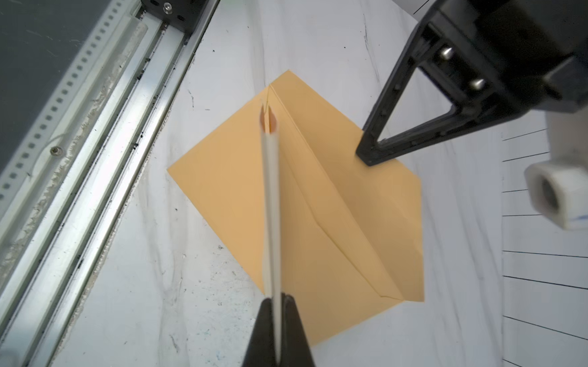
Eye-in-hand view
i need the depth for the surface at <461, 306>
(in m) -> 0.443 meters
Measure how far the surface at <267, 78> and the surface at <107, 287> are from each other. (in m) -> 0.325 meters
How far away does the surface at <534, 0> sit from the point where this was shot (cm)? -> 9.7 centimeters
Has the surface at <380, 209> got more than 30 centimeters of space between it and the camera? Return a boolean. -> false
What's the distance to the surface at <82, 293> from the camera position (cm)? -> 21.2 centimeters
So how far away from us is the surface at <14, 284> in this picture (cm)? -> 19.1 centimeters
